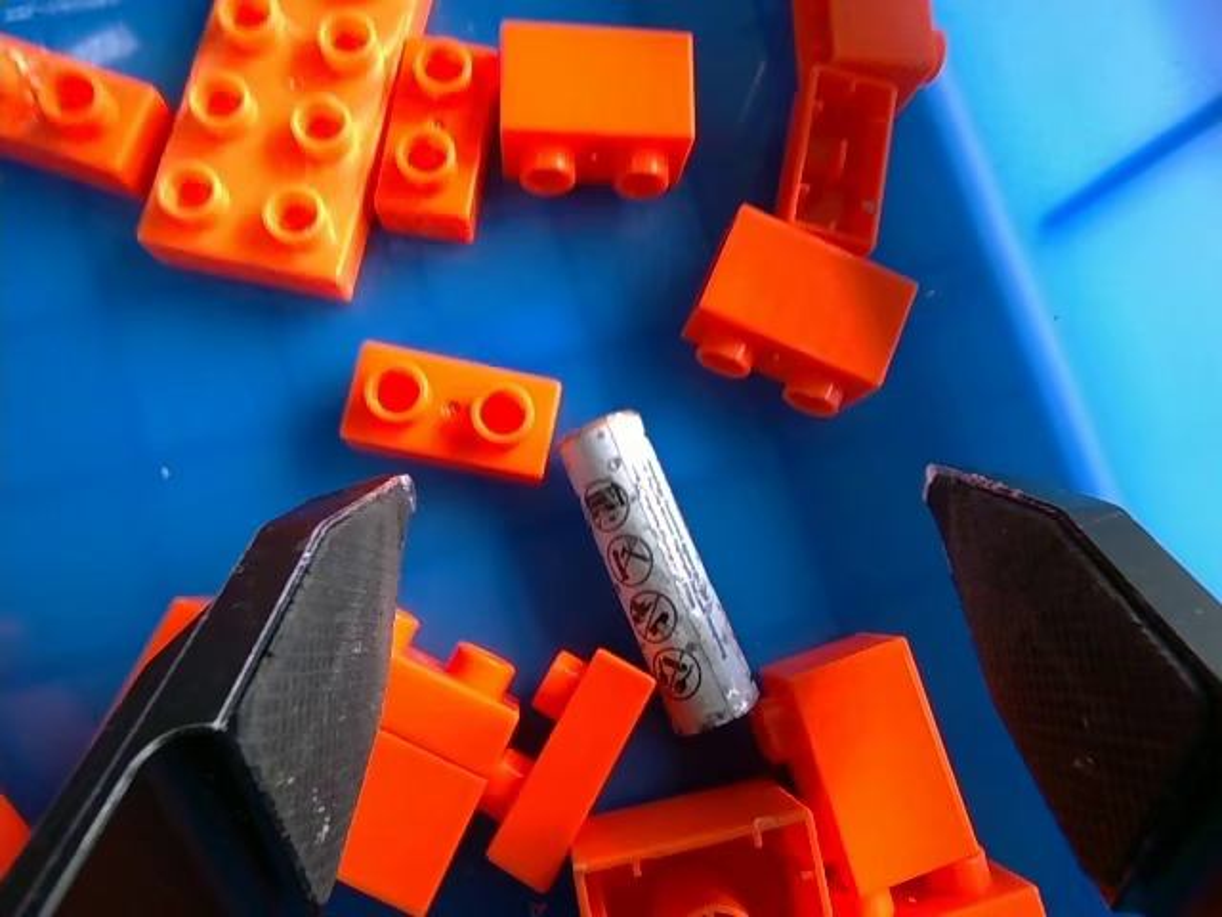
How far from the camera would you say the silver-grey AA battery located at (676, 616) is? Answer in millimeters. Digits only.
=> 112
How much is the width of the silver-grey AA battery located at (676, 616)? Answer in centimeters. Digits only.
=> 1.3
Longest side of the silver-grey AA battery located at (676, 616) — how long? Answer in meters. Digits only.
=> 0.049
